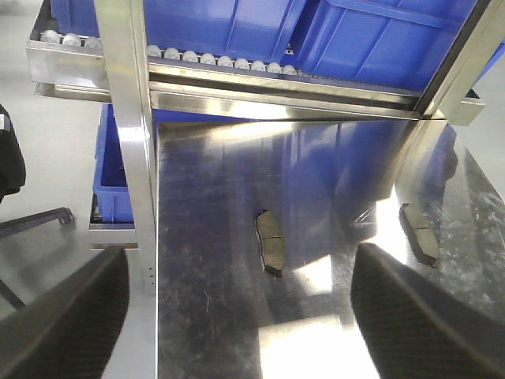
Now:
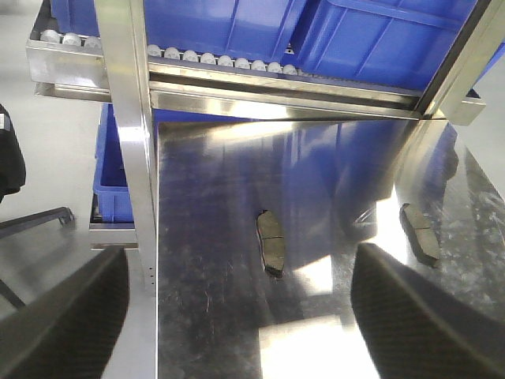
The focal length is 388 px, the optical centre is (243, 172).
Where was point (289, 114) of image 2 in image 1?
[288, 115]
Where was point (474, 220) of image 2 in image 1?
[474, 220]
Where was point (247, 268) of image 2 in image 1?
[247, 268]
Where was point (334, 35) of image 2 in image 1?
[333, 35]
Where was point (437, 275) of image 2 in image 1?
[436, 275]
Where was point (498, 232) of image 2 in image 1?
[497, 232]
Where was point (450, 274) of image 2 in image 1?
[450, 274]
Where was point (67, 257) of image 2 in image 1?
[67, 258]
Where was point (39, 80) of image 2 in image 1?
[39, 81]
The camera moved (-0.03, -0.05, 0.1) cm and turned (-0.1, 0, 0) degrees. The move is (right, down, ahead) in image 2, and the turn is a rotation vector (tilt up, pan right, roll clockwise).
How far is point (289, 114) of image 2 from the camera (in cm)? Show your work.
Same point in image 1: (288, 115)
Lens distortion: small
Corrected for the turn = (288, 115) rotated by (0.1, 0, 0) degrees = (288, 114)
Shift in x = 288 - 289 = -1 px, too small to triangulate
Estimated depth ≈ 76.3 cm
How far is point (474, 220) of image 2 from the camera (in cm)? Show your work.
Same point in image 1: (474, 220)
Lens distortion: small
Corrected for the turn = (474, 220) rotated by (0.1, 0, 0) degrees = (474, 219)
Shift in y = 219 - 220 = -1 px, too small to triangulate
Estimated depth ≈ 65.3 cm
